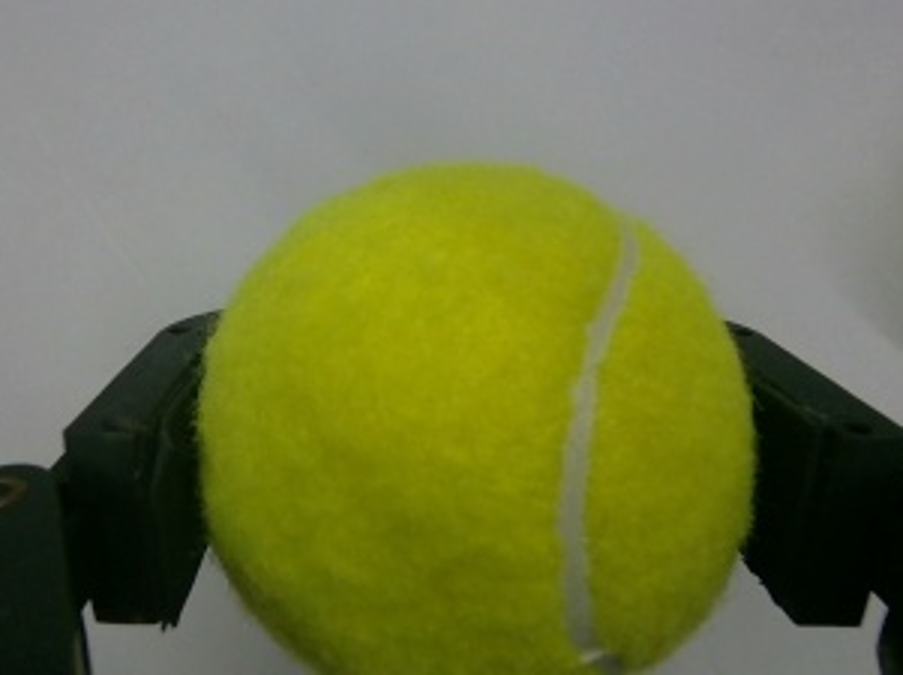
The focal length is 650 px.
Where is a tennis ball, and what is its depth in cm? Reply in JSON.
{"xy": [475, 412], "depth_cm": 5.5}
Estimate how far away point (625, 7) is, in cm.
18.9
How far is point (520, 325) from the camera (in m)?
0.06
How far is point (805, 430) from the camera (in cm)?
7.2
